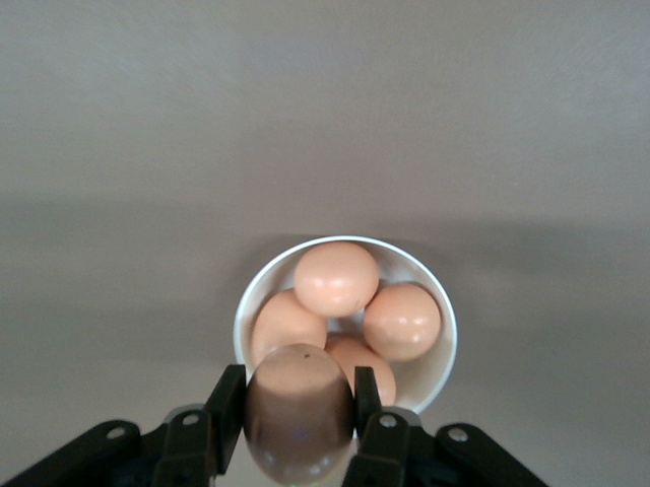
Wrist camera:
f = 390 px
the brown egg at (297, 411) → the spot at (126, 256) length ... 17.1 centimeters
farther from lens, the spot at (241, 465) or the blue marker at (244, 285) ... blue marker not visible
